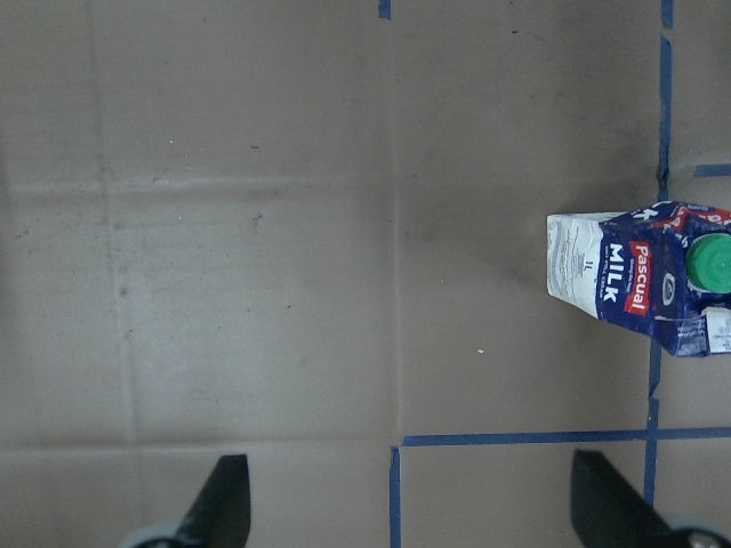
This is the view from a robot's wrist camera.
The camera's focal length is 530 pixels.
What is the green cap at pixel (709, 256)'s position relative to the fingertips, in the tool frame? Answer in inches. right 6.5; up 2.2; forward 4.9
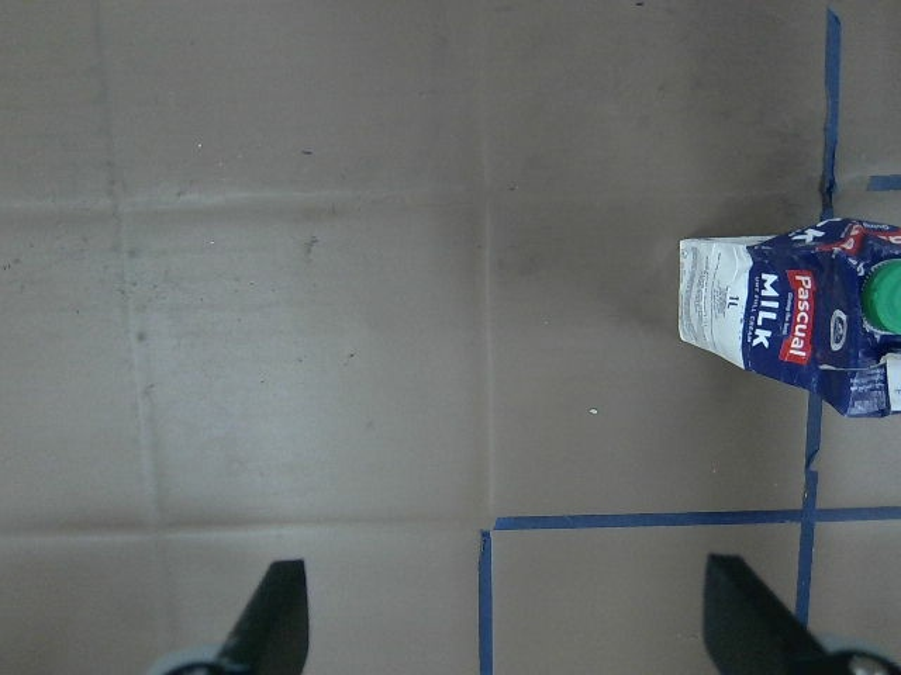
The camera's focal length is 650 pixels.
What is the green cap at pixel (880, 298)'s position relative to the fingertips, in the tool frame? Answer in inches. right 6.3; up 2.5; forward 4.4
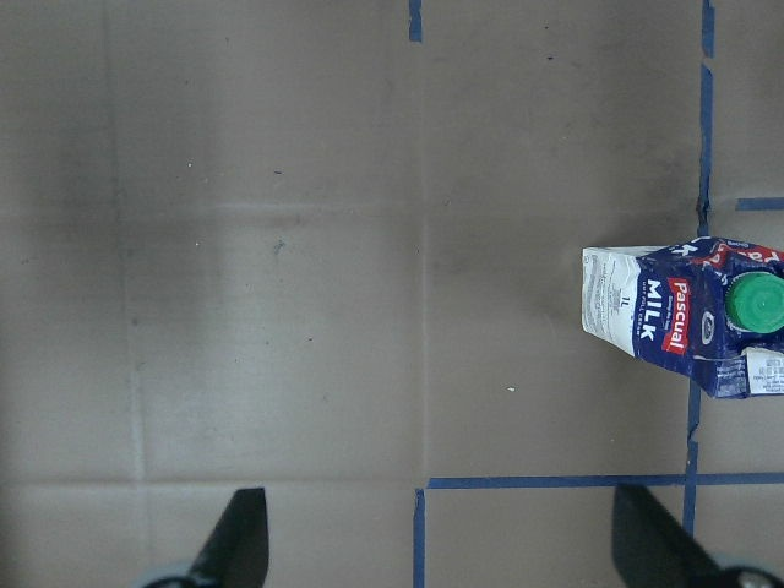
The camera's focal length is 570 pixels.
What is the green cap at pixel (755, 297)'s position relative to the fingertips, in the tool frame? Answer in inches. right 6.7; up 1.7; forward 5.2
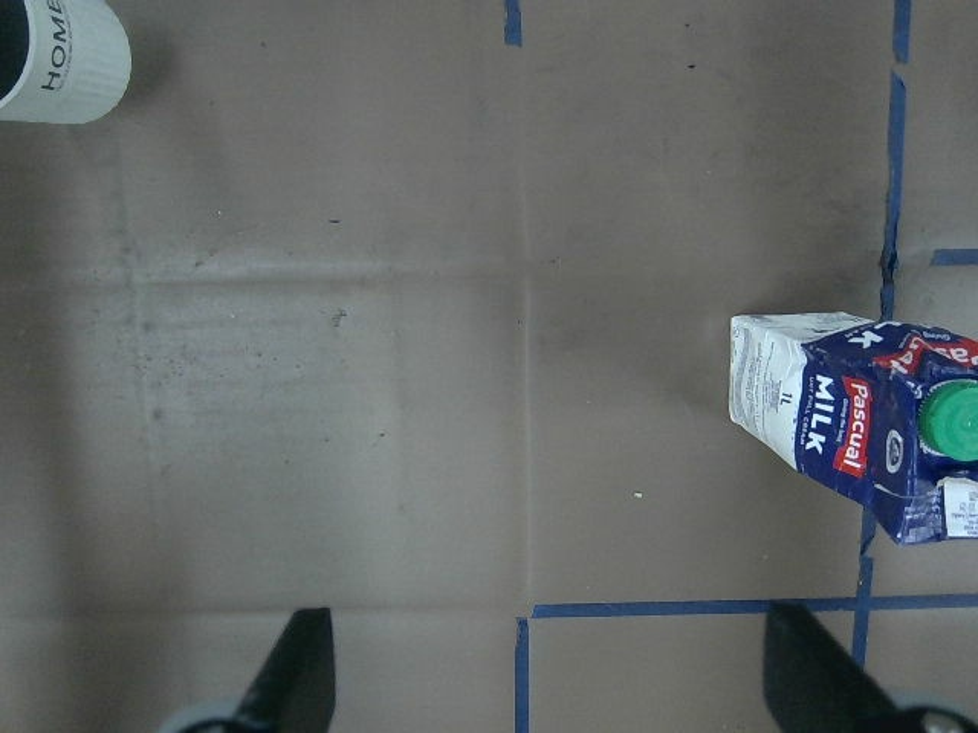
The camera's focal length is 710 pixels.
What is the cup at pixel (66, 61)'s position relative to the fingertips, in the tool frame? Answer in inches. left 9.1; up 7.6; forward 8.5
